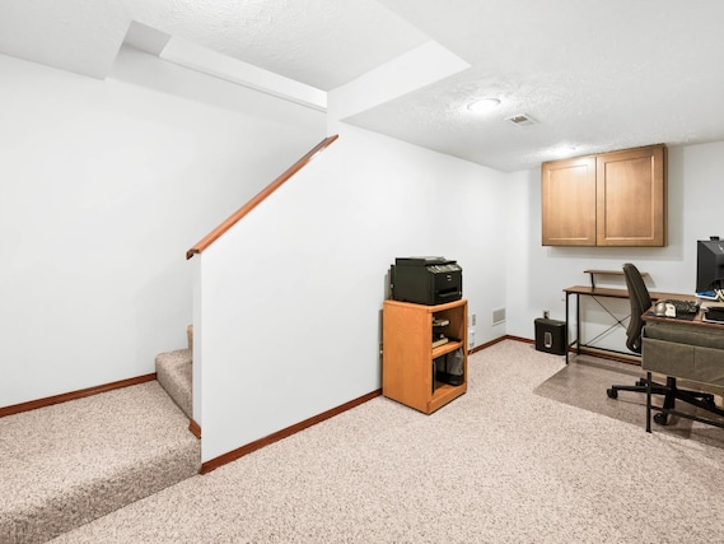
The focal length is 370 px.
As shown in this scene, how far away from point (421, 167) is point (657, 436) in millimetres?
2683

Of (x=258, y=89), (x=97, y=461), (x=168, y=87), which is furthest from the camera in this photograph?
(x=258, y=89)

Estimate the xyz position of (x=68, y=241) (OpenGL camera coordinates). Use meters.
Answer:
(-1.96, 0.20, -2.36)

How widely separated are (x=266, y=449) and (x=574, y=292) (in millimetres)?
3422

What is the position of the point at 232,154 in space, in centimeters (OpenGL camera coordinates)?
(-112, 101, -312)

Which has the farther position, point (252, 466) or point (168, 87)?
point (168, 87)

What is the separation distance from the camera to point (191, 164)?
2884 mm

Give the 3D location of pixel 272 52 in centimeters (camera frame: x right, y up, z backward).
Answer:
(-57, 138, -230)

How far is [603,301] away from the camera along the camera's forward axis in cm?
426

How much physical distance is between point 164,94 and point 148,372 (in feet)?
6.99

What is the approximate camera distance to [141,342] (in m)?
2.73

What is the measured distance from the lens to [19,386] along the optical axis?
2.23m

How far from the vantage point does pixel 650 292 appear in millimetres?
3950

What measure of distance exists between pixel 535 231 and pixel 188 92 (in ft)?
13.5

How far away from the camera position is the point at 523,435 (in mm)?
2507

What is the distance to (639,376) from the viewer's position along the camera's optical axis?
12.0 ft

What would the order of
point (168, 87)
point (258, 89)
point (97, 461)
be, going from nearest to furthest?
point (97, 461)
point (168, 87)
point (258, 89)

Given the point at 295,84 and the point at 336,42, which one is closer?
the point at 336,42

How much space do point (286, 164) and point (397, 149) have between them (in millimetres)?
1065

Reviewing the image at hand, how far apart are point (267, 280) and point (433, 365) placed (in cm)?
142

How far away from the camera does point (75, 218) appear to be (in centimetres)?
238

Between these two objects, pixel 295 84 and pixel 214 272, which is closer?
pixel 214 272

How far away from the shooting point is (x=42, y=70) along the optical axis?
7.27ft
